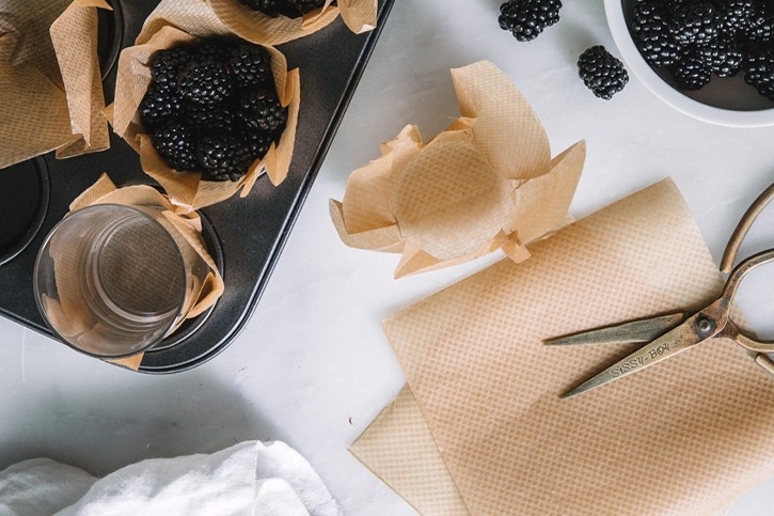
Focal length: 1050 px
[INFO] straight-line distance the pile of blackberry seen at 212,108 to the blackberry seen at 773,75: 22 centimeters
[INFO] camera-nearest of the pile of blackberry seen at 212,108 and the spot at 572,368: The pile of blackberry seen at 212,108
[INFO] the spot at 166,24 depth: 41 centimeters
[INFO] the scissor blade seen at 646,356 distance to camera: 46 centimeters
